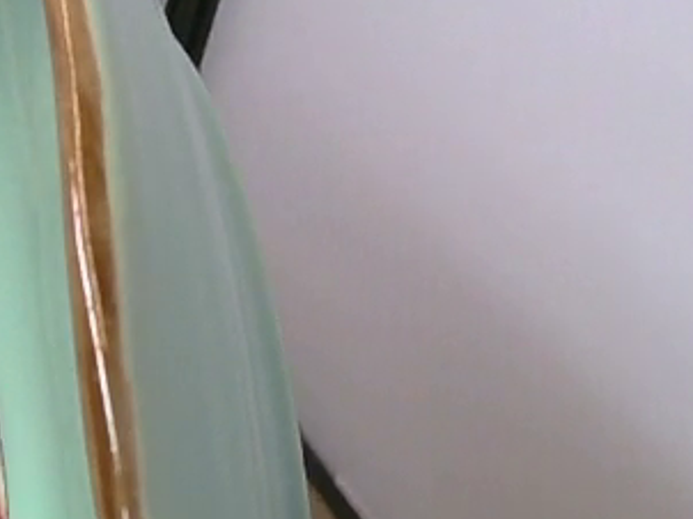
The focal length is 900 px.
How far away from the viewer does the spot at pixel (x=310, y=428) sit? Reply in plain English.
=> Maybe 0.654 m.
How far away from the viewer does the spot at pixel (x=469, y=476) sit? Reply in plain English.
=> Maybe 0.548 m.
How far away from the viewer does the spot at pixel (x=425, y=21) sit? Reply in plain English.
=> Maybe 0.527 m.
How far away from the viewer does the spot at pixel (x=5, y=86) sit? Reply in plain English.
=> Maybe 0.125 m.
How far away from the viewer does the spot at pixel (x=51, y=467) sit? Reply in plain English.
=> Maybe 0.138 m.
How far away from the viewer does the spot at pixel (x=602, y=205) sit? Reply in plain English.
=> Maybe 0.460 m.
